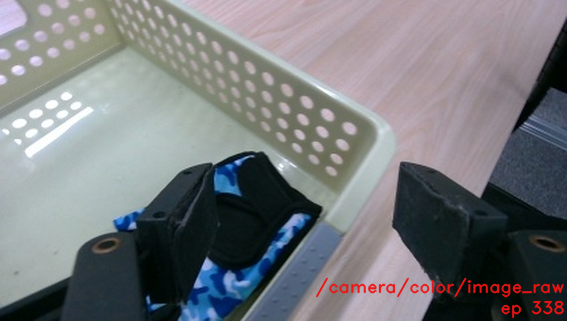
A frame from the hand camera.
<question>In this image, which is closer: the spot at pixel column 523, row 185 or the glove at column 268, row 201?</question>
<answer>That's the glove at column 268, row 201.</answer>
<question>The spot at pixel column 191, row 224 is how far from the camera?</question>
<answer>Looks like 7.8 cm.</answer>
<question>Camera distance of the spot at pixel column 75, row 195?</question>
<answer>I'd estimate 20.8 cm.</answer>
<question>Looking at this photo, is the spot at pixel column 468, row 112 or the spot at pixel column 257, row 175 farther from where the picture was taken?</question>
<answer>That would be the spot at pixel column 468, row 112.</answer>
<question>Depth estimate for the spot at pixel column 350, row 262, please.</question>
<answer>I'd estimate 19.6 cm.</answer>
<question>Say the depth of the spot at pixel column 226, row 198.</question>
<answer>18.9 cm, roughly.</answer>
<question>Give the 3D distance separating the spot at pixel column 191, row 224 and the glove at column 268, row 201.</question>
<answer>I get 10.6 cm.</answer>
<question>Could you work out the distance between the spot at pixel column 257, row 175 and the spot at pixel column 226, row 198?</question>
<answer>Around 2.5 cm, point to point.</answer>
